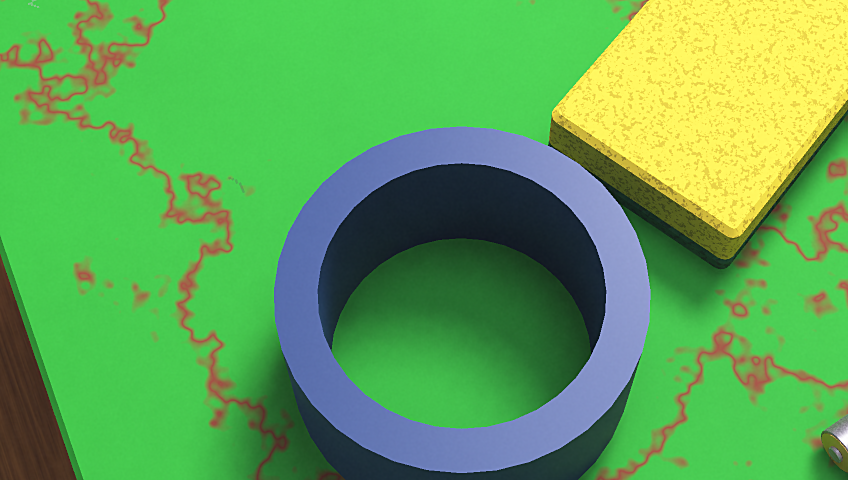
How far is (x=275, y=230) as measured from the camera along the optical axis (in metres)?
0.463

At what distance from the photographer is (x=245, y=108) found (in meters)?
0.481

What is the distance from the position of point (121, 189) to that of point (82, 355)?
0.181 ft

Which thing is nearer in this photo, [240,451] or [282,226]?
[240,451]

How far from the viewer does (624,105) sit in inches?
17.74

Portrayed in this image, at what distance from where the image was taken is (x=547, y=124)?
1.564ft

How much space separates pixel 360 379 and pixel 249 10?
0.438ft

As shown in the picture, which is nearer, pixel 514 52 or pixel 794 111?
pixel 794 111

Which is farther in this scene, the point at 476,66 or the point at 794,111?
the point at 476,66

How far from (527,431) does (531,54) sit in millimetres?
150

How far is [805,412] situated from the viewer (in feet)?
1.427

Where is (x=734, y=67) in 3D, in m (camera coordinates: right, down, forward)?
(0.093, -0.052, 0.456)

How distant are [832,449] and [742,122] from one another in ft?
0.322

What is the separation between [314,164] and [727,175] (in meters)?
0.126

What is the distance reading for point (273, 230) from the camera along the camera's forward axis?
0.463 metres

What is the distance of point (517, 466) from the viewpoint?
1.251ft

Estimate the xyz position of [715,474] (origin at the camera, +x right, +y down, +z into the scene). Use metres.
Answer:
(0.082, 0.066, 0.428)

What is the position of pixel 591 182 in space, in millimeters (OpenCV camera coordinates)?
(46, -16, 414)

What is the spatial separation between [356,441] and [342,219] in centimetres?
6.2

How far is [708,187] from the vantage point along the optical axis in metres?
0.438

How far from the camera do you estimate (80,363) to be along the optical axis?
17.53 inches
